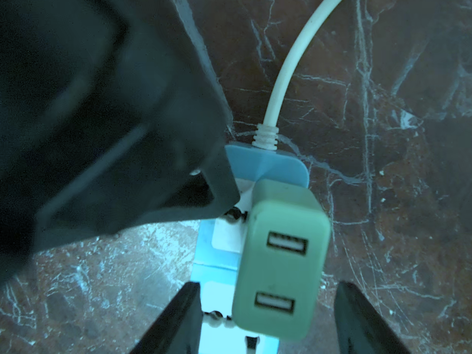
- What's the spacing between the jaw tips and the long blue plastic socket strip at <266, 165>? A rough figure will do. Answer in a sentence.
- The distance from the fingertips to the long blue plastic socket strip at <266, 165> is 5 cm.
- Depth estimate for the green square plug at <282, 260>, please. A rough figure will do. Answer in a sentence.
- The green square plug at <282, 260> is at a depth of 8 cm.
